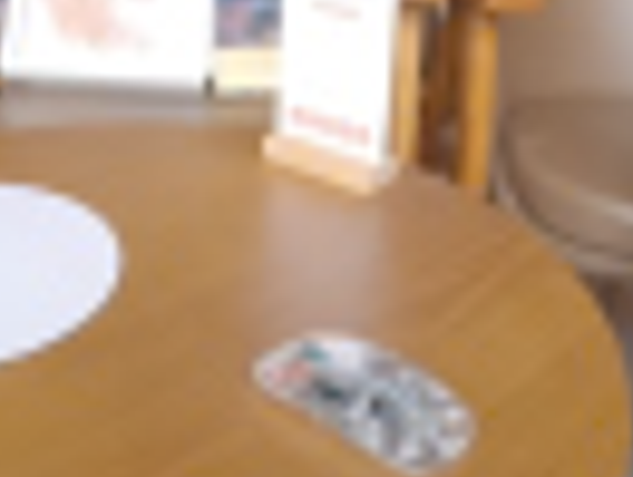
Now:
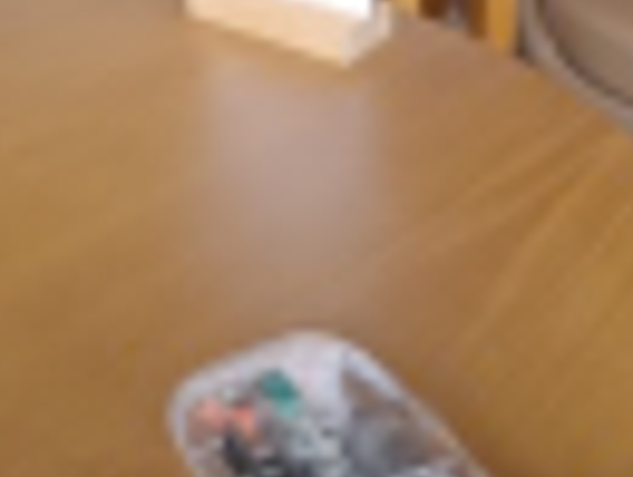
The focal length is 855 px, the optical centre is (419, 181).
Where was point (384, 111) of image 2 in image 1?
[391, 222]
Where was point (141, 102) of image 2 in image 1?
[240, 208]
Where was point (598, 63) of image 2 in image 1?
[547, 211]
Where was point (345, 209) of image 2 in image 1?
[368, 271]
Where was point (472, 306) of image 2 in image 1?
[438, 319]
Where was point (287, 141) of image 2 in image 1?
[332, 235]
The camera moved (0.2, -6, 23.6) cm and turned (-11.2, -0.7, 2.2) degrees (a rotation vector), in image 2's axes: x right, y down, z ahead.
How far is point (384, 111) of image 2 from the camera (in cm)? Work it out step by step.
In image 1: (391, 222)
Lens distortion: small
Without the rotation = (391, 222) rotated by (11.2, 0.7, -2.2) degrees = (400, 55)
Parallax in y = 55 - 111 = -56 px
Pixels from centre = 55 - 181 = -126 px
Depth = (focal length × move down - pixels from centre × move ahead) / parallax = (855 × (-6) - (-126) × 23.6) / (-56) = (-5130 - (-2973.6)) / (-56) = -2156.4 / (-56) = 38.5 cm
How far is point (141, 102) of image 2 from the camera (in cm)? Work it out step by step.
In image 1: (240, 208)
Lens distortion: too large to triangulate
Depth ≈ 37.2 cm
